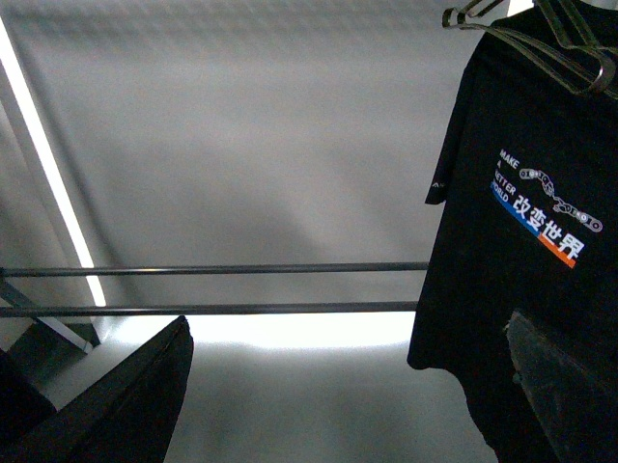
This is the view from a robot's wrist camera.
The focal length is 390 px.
So how far is pixel (134, 363) from pixel (451, 170) (inches)?
=> 28 inches
From where this photo was taken, how far away is pixel (464, 183) (inches)?
=> 27 inches
how far away is pixel (518, 37) from pixel (512, 177)
Give it in inches.
=> 9 inches
Which one is closer up, pixel (518, 37) or pixel (451, 170)?
=> Pixel (518, 37)
Guess how far pixel (485, 78) is from the lens. Give it in inches.
=> 24 inches
